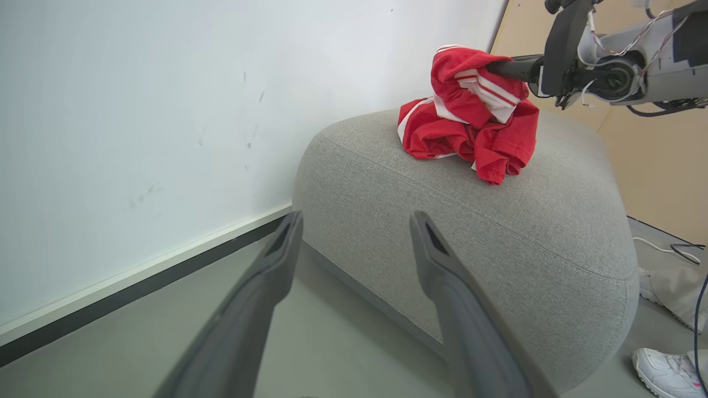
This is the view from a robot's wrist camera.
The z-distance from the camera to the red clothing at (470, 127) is 378 mm.
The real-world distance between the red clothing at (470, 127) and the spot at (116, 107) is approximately 482 mm.
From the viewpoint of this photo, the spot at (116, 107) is 338 mm away.
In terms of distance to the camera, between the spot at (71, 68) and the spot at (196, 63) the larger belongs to the spot at (196, 63).
